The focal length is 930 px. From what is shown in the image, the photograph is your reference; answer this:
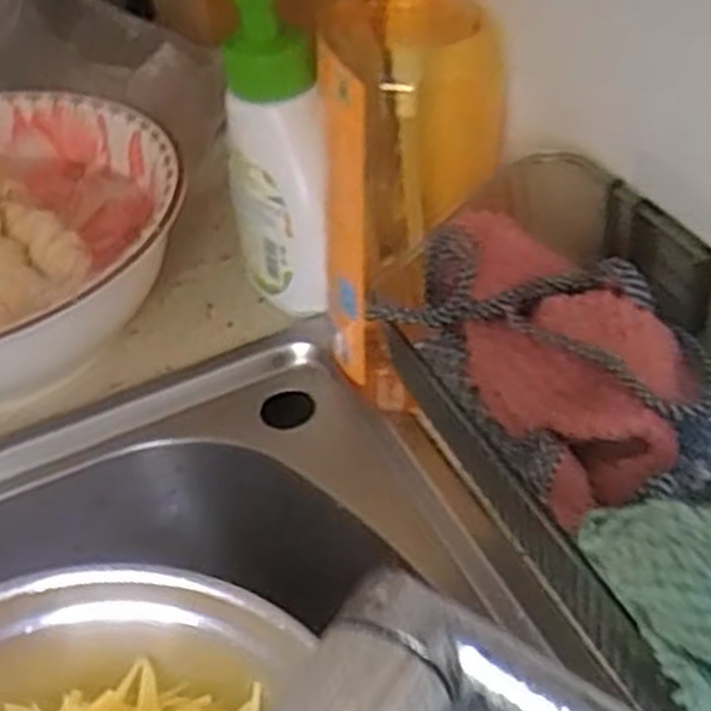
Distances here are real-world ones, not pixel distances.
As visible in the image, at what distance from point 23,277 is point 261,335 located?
13.4 cm

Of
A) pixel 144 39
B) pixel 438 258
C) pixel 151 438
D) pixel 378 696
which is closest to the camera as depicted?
pixel 378 696

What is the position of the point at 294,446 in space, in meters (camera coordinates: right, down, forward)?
(-0.033, 0.051, 0.511)

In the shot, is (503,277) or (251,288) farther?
(251,288)

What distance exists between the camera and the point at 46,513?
508 millimetres

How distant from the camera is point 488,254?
0.376 metres

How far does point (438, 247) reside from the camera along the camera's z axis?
1.222 feet

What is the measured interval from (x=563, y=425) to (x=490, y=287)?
8.6cm

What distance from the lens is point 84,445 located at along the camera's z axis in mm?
518

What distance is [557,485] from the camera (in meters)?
0.304

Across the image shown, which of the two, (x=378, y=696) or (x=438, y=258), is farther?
(x=438, y=258)

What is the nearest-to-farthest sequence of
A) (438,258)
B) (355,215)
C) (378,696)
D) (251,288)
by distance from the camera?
(378,696), (438,258), (355,215), (251,288)

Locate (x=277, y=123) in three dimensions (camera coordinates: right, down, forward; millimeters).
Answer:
(-40, -119, 516)

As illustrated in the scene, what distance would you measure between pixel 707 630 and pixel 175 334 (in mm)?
411

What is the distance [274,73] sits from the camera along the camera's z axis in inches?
19.55

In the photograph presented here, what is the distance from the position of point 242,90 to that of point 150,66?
22.6 cm

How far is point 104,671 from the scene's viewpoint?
442 millimetres

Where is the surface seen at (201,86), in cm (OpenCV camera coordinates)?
(-10.7, -18.7, 70.5)

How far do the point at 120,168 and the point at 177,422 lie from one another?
7.20 inches

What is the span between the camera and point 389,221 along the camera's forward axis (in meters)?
0.565

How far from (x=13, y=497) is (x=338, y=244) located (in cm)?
22.3

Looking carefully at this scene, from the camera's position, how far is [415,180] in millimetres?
471

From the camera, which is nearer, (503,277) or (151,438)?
(503,277)
